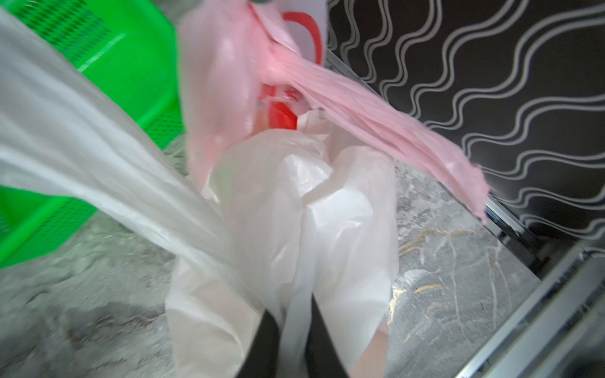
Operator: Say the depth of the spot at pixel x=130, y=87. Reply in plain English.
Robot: Looking through the camera, the spot at pixel x=130, y=87 is about 13.2 in away.
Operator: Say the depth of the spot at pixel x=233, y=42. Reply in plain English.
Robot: Looking through the camera, the spot at pixel x=233, y=42 is about 5.3 in away.
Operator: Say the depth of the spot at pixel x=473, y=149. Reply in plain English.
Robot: Looking through the camera, the spot at pixel x=473, y=149 is about 9.8 in away.
